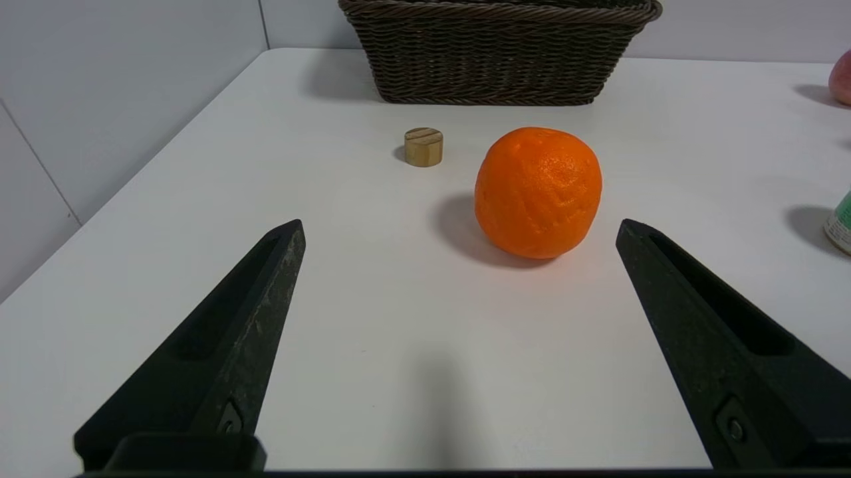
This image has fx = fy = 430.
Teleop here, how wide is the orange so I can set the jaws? 7.0 cm.
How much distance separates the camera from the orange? 22.8 cm.
